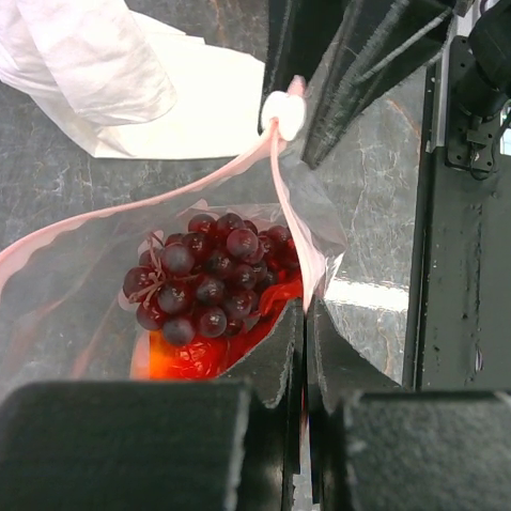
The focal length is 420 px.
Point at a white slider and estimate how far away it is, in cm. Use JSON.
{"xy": [287, 107], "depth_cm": 15.6}
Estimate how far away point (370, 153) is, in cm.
51.3
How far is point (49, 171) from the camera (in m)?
0.455
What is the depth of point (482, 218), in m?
0.506
